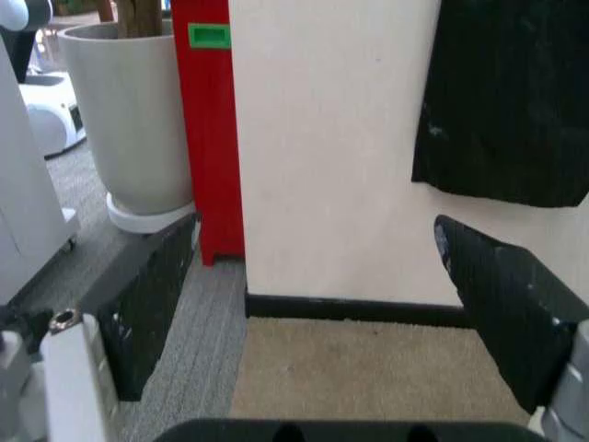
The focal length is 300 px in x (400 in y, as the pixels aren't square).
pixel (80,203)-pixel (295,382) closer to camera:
pixel (295,382)
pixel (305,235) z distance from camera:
27.9in
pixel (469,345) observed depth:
29.2in
